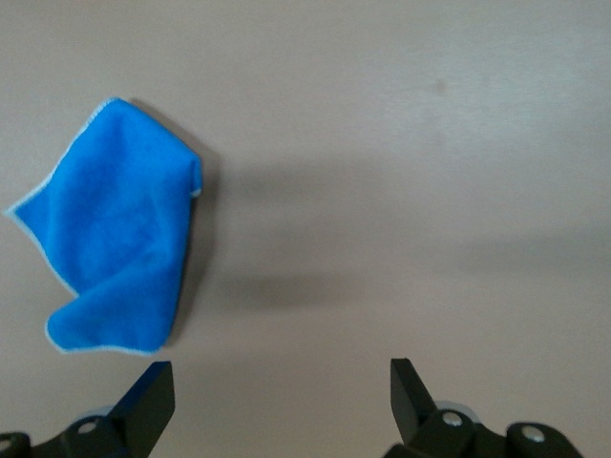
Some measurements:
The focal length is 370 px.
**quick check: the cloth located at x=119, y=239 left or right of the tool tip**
left

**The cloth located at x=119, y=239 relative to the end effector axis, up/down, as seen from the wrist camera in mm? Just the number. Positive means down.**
-30

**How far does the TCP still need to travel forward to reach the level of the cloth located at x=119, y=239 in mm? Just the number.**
182

